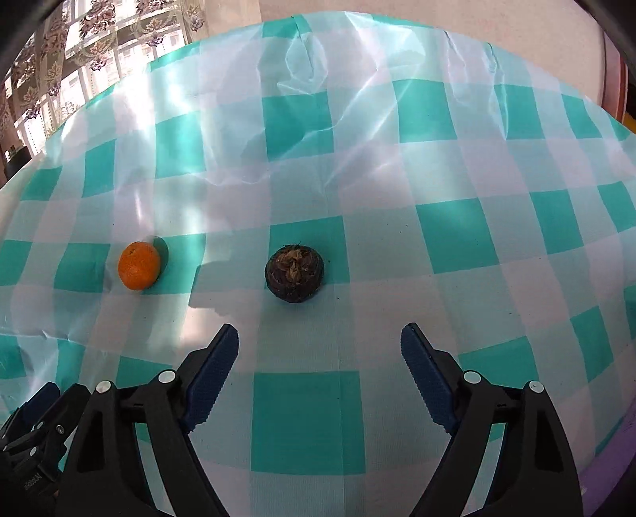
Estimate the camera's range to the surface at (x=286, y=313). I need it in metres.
0.144 m
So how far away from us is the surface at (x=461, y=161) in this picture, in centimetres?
16.8 cm
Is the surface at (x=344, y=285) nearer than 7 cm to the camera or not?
no
